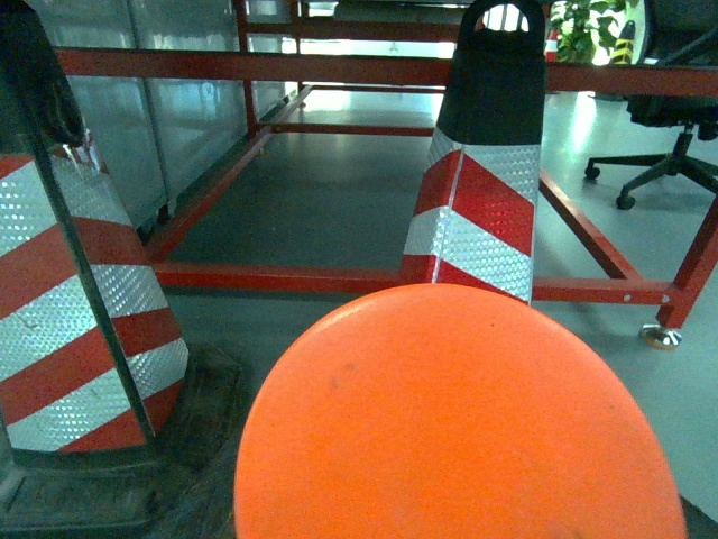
depth of the spot at pixel (40, 511) (inches)	24
lens-to-orange disc near (459, 416) distance (inches)	3
3D distance between the orange disc near (459, 416) and the spot at pixel (40, 511) (inches)	30
Euclidean the spot at pixel (101, 319)–the spot at pixel (294, 417) (inches)	23
farther item, the spot at pixel (294, 417) vs the spot at pixel (24, 231)	spot at pixel (24, 231)
camera-nearest of the spot at pixel (535, 142) and the spot at pixel (415, 268)	spot at pixel (535, 142)
line length the spot at pixel (24, 231) to the spot at pixel (62, 283) (inches)	3
the spot at pixel (101, 319) distance to camera (inches)	22
